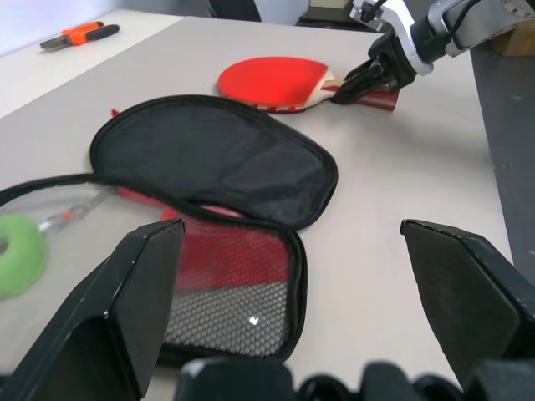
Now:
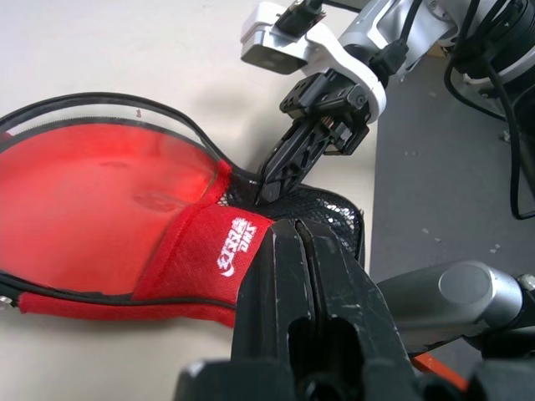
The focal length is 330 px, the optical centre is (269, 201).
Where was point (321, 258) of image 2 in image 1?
on the gripper
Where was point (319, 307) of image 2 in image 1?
on the gripper
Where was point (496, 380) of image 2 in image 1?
on the gripper
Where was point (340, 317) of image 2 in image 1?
on the gripper
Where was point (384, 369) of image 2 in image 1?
on the gripper
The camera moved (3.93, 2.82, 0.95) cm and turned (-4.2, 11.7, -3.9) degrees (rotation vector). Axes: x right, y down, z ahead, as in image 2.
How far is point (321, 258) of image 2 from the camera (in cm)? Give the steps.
In image 1: it moves with the camera, so can't triangulate
Depth by eye ≈ 7.0 cm
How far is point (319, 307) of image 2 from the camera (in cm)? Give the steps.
In image 1: it moves with the camera, so can't triangulate
Depth by eye ≈ 6.1 cm
